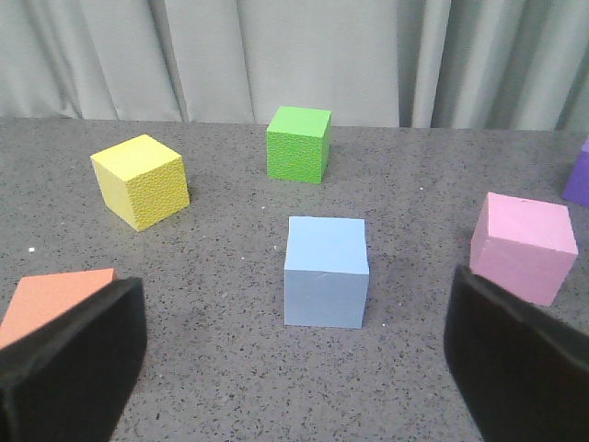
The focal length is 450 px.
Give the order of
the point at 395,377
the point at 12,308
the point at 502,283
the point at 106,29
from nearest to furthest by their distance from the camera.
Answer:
the point at 12,308 < the point at 395,377 < the point at 502,283 < the point at 106,29

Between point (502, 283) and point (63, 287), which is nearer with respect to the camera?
point (63, 287)

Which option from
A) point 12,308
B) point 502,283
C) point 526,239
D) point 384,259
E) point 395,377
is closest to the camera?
point 12,308

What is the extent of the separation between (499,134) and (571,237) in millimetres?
278

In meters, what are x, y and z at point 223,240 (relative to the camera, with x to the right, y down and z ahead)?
(-0.068, 0.038, 0.425)

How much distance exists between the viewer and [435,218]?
45.3cm

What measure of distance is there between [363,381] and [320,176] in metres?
0.236

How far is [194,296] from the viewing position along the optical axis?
14.59 inches

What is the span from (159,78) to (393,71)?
0.967 feet

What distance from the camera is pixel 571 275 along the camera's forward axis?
39.1cm

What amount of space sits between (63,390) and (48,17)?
60.9 cm

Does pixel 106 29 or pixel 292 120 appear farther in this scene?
pixel 106 29

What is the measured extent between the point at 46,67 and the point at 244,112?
25.7 cm

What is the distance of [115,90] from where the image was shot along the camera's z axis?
588 mm

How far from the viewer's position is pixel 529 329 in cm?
7.5

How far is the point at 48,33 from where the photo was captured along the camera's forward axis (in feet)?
1.862

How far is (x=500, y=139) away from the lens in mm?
581

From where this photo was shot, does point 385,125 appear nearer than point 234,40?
No

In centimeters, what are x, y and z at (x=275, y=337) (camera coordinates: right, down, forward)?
(-1.5, 10.3, 34.1)

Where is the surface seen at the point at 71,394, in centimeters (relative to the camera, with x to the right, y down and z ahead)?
(-3.5, 3.1, 7.2)

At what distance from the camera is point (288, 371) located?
0.318m

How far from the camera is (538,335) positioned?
7.3 cm

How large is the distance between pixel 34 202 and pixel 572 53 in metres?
0.632
